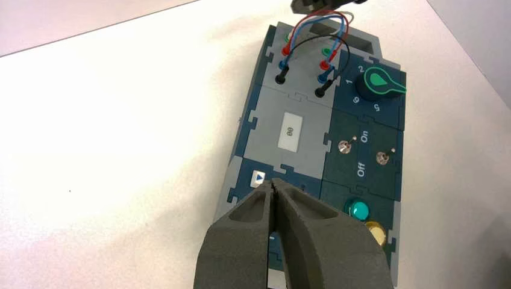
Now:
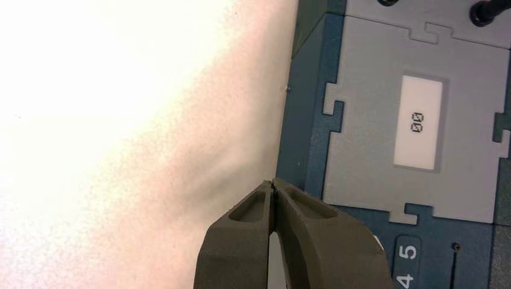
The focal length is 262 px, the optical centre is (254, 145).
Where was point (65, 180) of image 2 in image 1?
[122, 162]
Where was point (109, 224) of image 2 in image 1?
[139, 191]
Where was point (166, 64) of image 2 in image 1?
[191, 113]
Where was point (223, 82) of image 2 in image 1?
[219, 127]
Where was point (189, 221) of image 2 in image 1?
[185, 198]
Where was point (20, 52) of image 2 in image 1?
[117, 94]
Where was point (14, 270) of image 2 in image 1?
[79, 207]
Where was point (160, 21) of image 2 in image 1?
[192, 92]
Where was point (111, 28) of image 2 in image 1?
[166, 91]
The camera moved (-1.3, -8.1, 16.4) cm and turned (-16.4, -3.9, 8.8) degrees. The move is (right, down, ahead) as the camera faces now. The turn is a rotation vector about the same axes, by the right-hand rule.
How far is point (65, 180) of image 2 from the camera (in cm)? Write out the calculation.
Match in image 1: (122, 162)
Lens distortion: small
Corrected for the turn = (122, 162) rotated by (16.4, 3.9, -8.8) degrees = (141, 106)
Parallax in x = 141 - 65 = 76 px
Pixels from centre = 141 - 254 = -113 px
Depth = (focal length * move right - pixels from centre * move ahead) / parallax = (262 * (-1.3) - (-113) * 16.4) / 76 = (-340.6 - (-1853.2)) / 76 = 1512.6 / 76 = 19.9 cm
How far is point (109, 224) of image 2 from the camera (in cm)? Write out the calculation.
Match in image 1: (139, 191)
Lens distortion: small
Corrected for the turn = (139, 191) rotated by (16.4, 3.9, -8.8) degrees = (164, 130)
Parallax in y = 130 - 224 = -94 px
Pixels from centre = 130 - 145 = -15 px
Depth = (focal length * move down - pixels from centre * move ahead) / parallax = (262 * (-8.1) - (-15) * 16.4) / (-94) = (-2122.2 - (-246)) / (-94) = -1876.2 / (-94) = 20.0 cm
